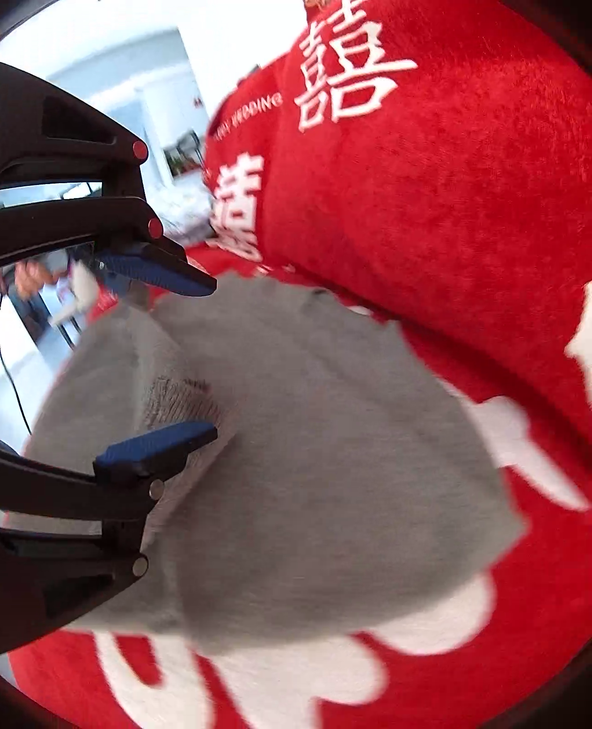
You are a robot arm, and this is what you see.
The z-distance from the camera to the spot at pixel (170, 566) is 9.8cm.
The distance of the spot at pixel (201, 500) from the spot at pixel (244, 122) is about 79.3cm.
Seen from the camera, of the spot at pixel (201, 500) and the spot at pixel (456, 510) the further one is the spot at pixel (201, 500).
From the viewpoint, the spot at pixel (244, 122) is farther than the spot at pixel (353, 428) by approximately 37.2cm.
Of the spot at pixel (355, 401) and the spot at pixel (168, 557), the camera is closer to the spot at pixel (168, 557).
